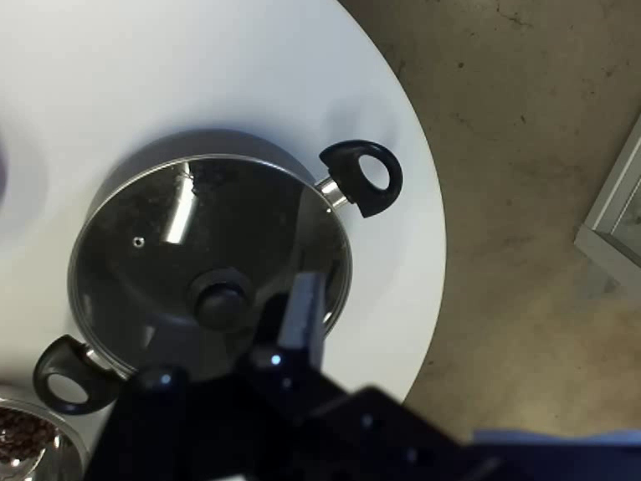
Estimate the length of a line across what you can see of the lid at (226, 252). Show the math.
Physical span ≈ 24.1 cm
Edges: (79, 323), (329, 204)
Apparent span = √((329 − 79)² + (323 − 204)²) = 277 px
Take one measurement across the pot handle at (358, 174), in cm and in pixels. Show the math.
Physical span ≈ 5.6 cm
Edges: (340, 190), (389, 151)
Apparent span = √((389 − 340)² + (190 − 151)²) = 63 px
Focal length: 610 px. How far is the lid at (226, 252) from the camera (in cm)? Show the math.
Distance from the camera = focal length × physical span / apparent span = 610 × 24.1 / 277 = 53.1 cm
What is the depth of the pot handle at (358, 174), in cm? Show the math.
Distance from the camera = focal length × physical span / apparent span = 610 × 5.6 / 63 = 54.2 cm
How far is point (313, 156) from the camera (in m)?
0.64
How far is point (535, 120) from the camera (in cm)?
161.0
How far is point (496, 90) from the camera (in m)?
1.55
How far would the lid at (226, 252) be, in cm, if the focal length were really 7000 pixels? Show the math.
Distance from the camera = focal length × physical span / apparent span = 7000 × 24.1 / 277 = 609.0 cm
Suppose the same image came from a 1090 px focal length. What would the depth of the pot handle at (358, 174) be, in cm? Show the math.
Distance from the camera = focal length × physical span / apparent span = 1090 × 5.6 / 63 = 96.9 cm
